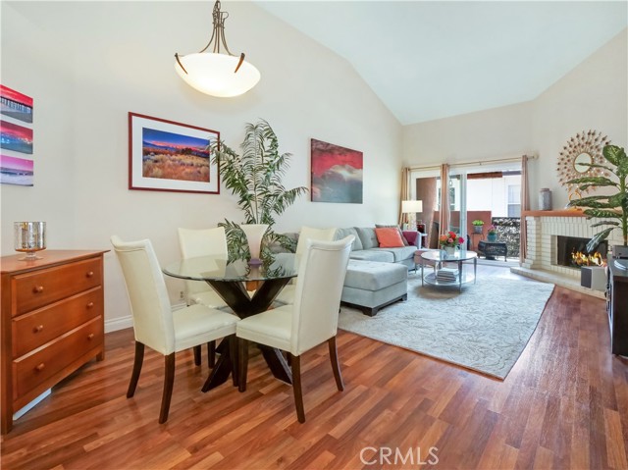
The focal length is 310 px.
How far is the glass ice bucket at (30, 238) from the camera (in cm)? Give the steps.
Endpoints: (30, 221), (30, 260)
Real size ≈ 23.4 cm
Size in the image = 260 - 221 = 39 px
Depth = focal length · real size / size in the image = 310 · 23.4 / 39 = 186.0 cm
